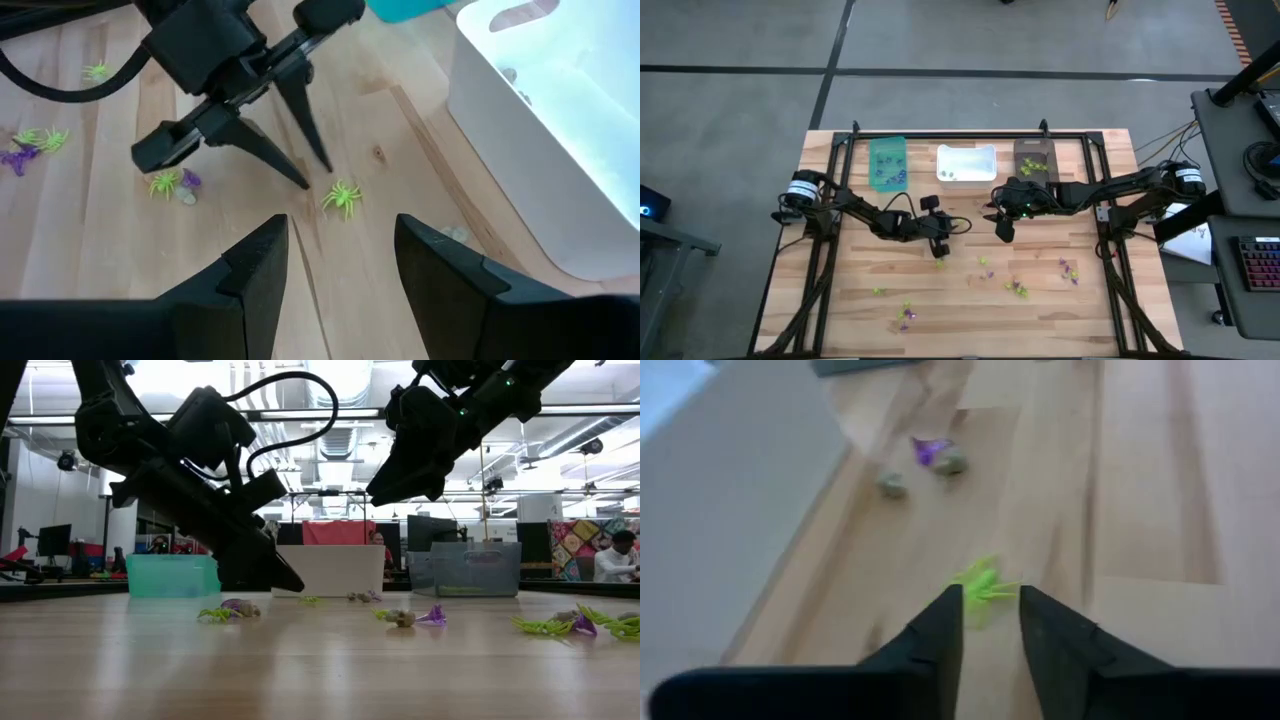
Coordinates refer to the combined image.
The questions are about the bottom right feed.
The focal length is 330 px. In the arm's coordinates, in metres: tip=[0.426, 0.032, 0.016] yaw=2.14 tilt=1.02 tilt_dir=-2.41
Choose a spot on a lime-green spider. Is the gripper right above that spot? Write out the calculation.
Lime-green spider: pixel (983, 584)
Spot straight below the gripper: (1003, 624)
Gap right in the picture ≈ -0.007 m
Gap up in the picture ≈ 0.017 m
Picture right, in the arm's axes = (cos(yaw), sin(yaw)) = (cos(2.14), sin(2.14)) = (-0.539, 0.842)
Picture up, in the arm's axes = (-sin(yaw), cos(yaw)) = (-0.842, -0.539)
Move = gap right · picture right + gap up · picture up = -0.007 · (-0.539, 0.842) + 0.017 · (-0.842, -0.539) = (-0.011, -0.015) m
Target = tip + move = (0.426, 0.032) + (-0.011, -0.015) = (0.415, 0.017) m
Length of the move = √((-0.011)² + (-0.015)²) = 0.019 m
Lined up (within 0.02 m)? 0.019 < 0.02, so yes
